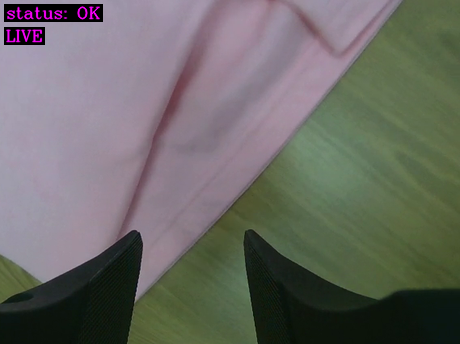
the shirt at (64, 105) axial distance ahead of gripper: 8.5 centimetres
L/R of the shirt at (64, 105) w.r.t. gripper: left
